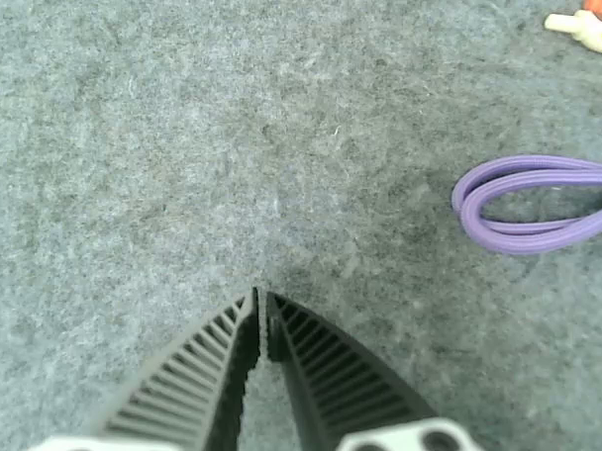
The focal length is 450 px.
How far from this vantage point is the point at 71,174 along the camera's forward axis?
16.9 cm

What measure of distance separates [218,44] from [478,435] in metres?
0.171

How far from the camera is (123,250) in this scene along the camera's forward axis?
0.160 metres

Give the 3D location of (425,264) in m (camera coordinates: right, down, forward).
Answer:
(0.043, 0.014, 0.156)

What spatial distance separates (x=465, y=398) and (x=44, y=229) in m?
0.157

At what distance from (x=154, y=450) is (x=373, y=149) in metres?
0.128

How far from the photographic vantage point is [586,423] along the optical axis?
141mm

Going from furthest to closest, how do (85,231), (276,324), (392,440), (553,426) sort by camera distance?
(85,231) > (553,426) > (276,324) > (392,440)

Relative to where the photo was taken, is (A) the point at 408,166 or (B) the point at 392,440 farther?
(A) the point at 408,166

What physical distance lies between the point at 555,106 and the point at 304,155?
0.317ft

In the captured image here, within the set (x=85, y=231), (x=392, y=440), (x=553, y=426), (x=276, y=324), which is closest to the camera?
(x=392, y=440)

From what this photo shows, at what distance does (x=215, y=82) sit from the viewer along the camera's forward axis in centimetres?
17.8

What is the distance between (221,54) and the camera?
0.181 meters

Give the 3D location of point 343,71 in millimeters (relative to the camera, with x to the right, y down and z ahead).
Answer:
(17, -61, 178)

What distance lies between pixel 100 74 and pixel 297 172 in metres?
0.090

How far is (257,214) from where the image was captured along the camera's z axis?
16.2 cm

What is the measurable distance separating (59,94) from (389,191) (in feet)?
0.444

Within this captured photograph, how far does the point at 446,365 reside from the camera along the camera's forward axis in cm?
14.7

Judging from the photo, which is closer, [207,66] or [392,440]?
[392,440]

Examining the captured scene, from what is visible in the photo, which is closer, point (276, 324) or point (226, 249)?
point (276, 324)

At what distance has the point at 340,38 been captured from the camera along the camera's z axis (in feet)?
0.597

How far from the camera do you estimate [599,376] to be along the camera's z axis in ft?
0.475

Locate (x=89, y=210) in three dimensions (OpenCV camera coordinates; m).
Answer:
(-0.078, -0.006, 0.165)
